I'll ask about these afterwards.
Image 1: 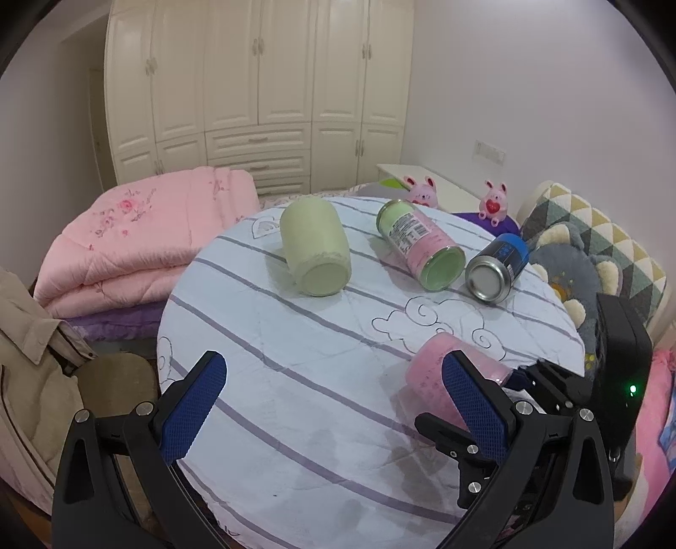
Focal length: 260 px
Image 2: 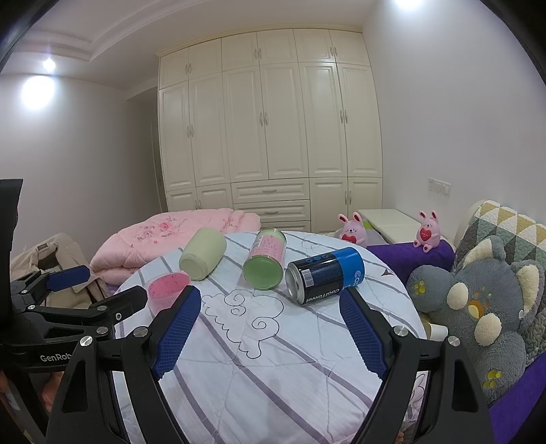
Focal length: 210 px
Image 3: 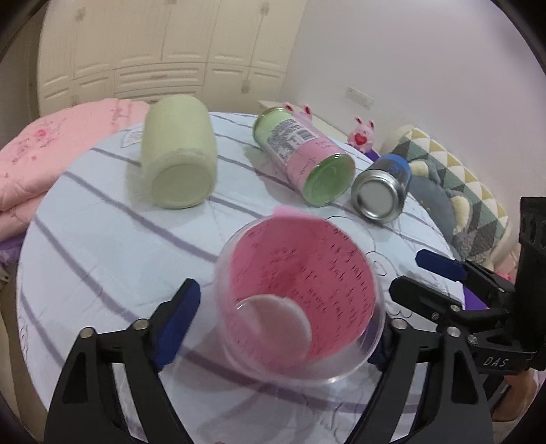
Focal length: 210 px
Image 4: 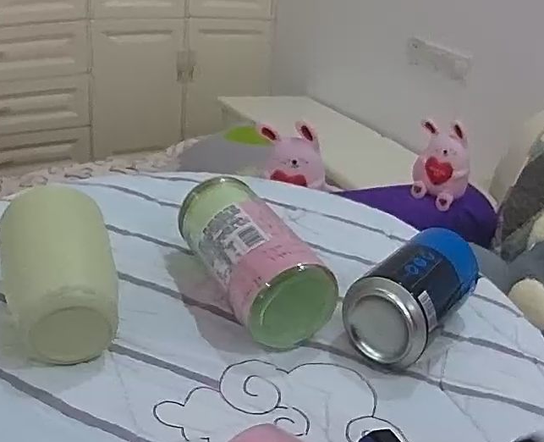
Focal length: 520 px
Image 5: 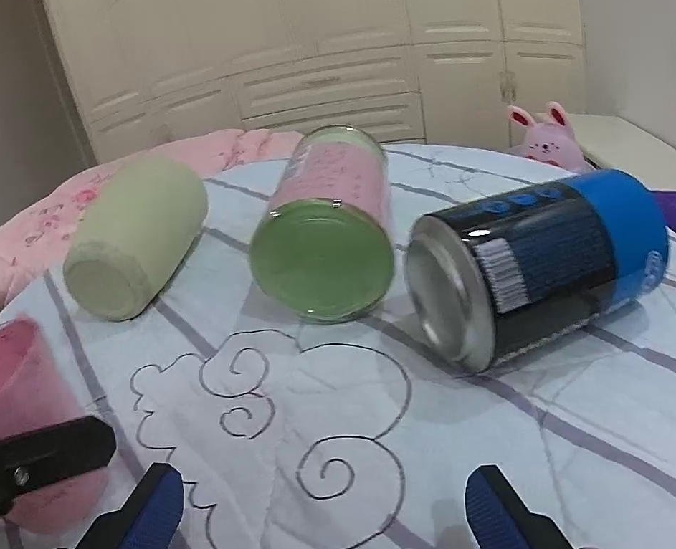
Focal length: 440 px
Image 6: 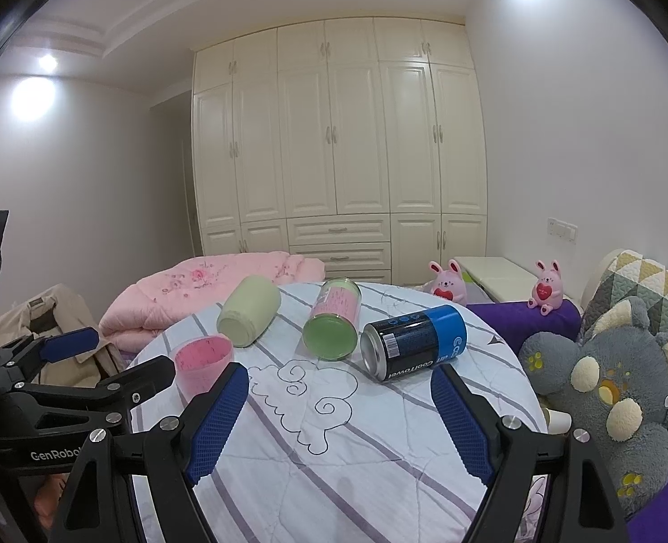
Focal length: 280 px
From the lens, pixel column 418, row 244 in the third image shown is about 21.5 cm away.
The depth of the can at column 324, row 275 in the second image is 28.1 cm.
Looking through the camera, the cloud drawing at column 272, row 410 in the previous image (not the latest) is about 16.9 cm away.
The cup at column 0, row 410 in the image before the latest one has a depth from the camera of 10.0 cm.
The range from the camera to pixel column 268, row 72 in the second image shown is 166.9 cm.
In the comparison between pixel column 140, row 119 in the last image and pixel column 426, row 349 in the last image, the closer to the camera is pixel column 426, row 349 in the last image.
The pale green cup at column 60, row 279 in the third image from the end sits 27.3 cm from the camera.
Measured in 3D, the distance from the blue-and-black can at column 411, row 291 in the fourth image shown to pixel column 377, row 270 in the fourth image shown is 3.1 cm.
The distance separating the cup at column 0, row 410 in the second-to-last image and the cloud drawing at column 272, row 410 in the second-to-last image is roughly 10.4 cm.
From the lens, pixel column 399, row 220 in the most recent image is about 203.6 cm away.
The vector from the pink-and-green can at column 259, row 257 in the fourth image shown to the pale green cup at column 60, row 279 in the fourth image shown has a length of 12.1 cm.
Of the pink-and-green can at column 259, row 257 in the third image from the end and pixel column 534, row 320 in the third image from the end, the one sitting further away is pixel column 534, row 320 in the third image from the end.
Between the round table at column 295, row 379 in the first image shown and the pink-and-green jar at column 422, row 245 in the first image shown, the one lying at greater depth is the pink-and-green jar.
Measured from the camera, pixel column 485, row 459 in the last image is 5.5 cm away.
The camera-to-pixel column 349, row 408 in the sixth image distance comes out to 24.3 cm.
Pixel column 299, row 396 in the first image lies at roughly 19.0 cm from the camera.
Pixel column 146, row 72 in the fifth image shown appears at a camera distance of 177.8 cm.
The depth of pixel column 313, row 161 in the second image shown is 195.6 cm.
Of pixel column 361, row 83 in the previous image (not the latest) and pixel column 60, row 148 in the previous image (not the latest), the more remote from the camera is pixel column 60, row 148 in the previous image (not the latest).
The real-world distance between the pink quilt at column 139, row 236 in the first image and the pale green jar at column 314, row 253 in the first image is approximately 71.8 cm.
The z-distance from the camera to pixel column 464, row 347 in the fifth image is 15.4 cm.
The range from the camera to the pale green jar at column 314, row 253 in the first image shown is 25.6 cm.
